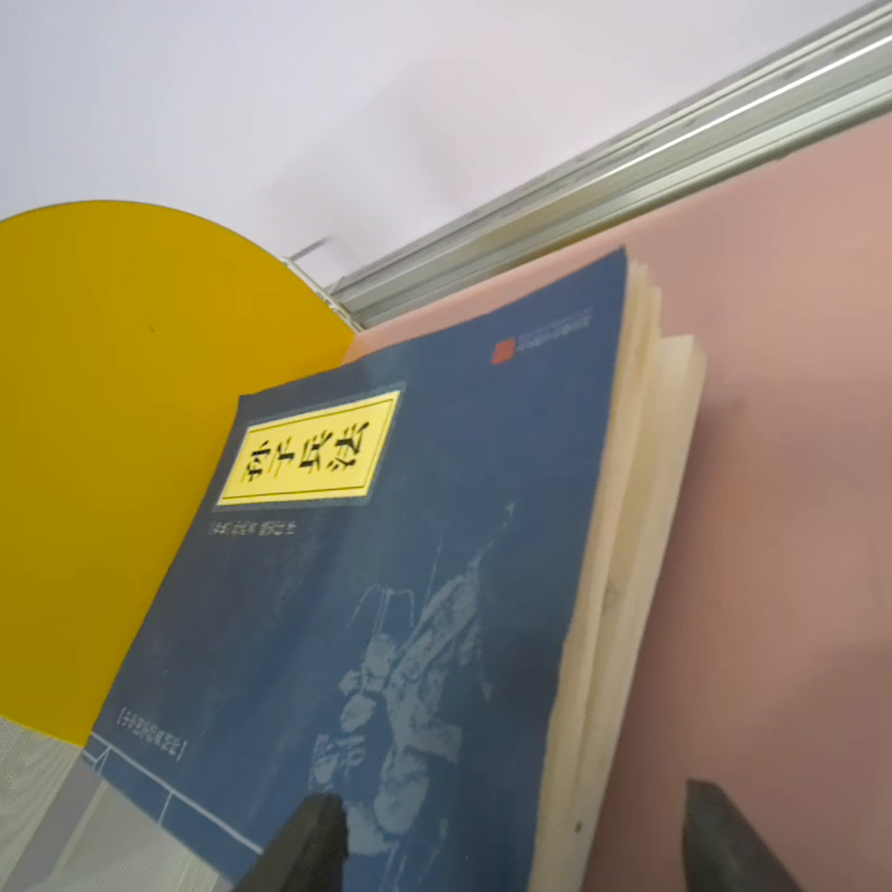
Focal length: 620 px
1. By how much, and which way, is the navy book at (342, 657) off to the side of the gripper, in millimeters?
Close to 37 millimeters to the left.
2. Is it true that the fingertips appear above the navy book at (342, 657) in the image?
No.
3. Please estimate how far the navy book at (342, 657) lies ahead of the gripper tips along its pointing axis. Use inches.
2.0 inches along the approach axis.
